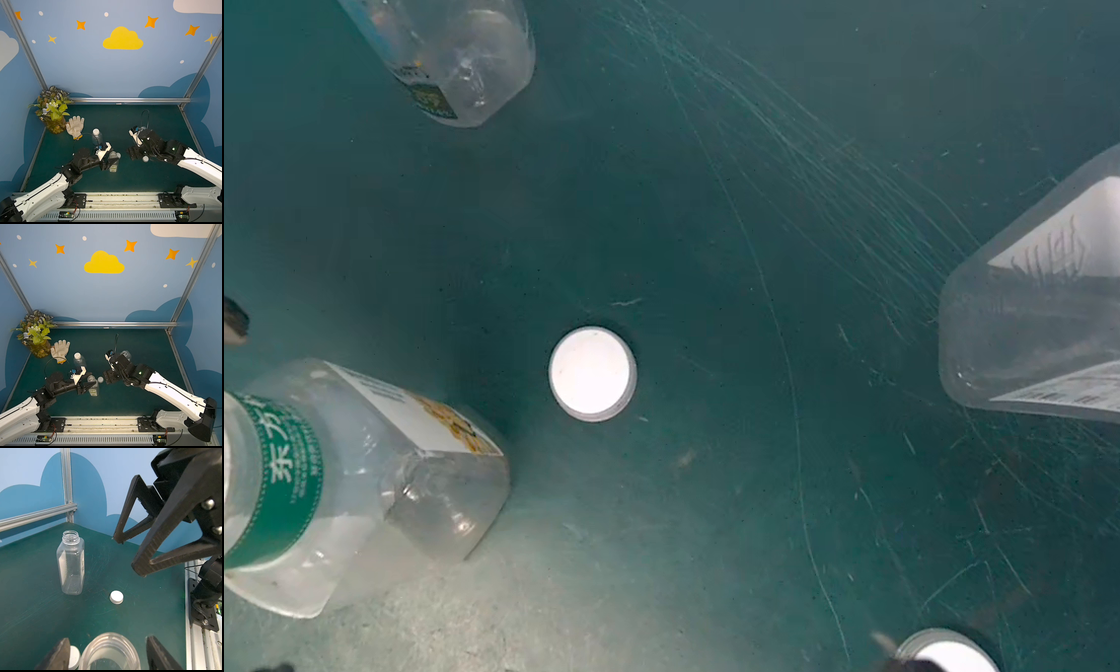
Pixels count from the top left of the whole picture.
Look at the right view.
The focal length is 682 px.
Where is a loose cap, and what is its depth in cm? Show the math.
Position in the image: (594, 373)
Edges: (549, 374), (637, 374)
Apparent size = 637 - 549 = 88 px
Physical size: about 4.1 cm
Depth = focal length * physical size / apparent size = 682 * 4.1 / 88 = 31.8 cm
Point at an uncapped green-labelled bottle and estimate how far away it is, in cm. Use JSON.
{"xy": [280, 479], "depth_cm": 16.5}
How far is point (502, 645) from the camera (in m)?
0.30
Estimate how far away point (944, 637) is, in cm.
27.8
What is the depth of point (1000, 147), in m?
0.33
